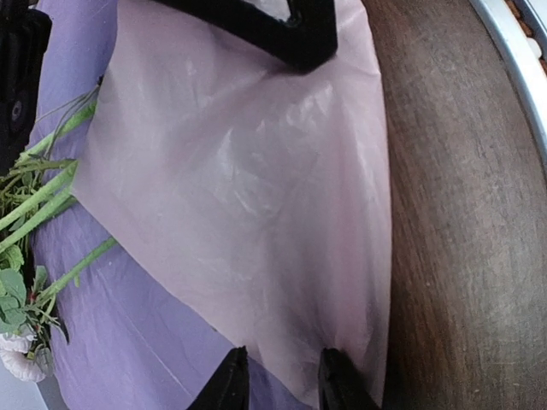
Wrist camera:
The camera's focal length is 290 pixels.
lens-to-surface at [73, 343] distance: 0.194 metres.
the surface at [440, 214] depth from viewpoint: 0.078 metres.
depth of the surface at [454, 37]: 0.070 metres.
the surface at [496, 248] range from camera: 0.070 metres.
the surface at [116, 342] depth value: 0.157 metres.
